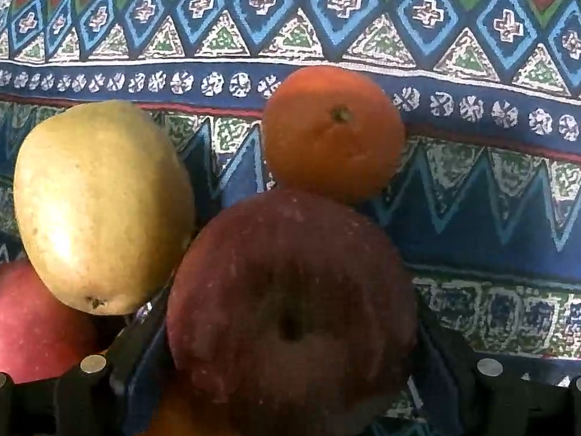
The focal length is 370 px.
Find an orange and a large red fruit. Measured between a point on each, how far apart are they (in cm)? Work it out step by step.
Orange: pixel (334, 132), depth ≈ 10.0 cm
Large red fruit: pixel (291, 321), depth ≈ 8.0 cm
Offset across the image ≈ 4.8 cm
Depth offset = 10.0 - 8.0 = 2.0 cm
Total distance = √(offset across the image² + depth offset²) = √(4.8² + 2.0²) = 5.2 cm
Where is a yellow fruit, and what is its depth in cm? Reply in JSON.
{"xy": [104, 201], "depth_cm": 9.4}
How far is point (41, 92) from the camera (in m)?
0.177
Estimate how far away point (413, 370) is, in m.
0.091
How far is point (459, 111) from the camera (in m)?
0.129
